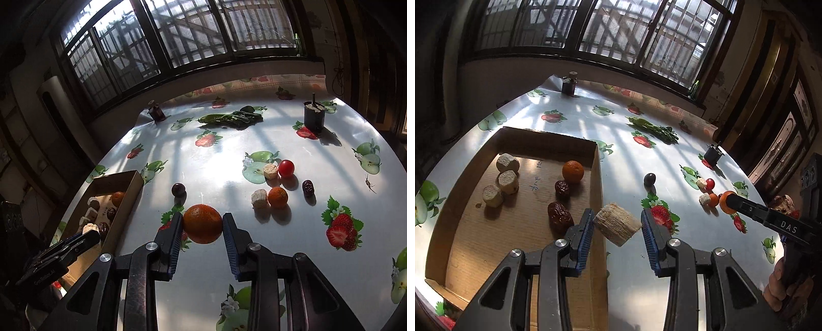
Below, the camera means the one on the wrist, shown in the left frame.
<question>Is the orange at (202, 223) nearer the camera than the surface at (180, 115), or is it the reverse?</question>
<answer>the orange at (202, 223)</answer>
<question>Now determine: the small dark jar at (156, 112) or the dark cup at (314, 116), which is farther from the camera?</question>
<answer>the small dark jar</answer>
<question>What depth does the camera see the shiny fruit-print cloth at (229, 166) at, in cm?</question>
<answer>approximately 30.7 centimeters</answer>
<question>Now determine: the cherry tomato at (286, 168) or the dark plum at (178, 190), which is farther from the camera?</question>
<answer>the dark plum</answer>
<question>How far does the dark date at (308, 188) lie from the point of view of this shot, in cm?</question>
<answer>approximately 19.5 centimeters</answer>
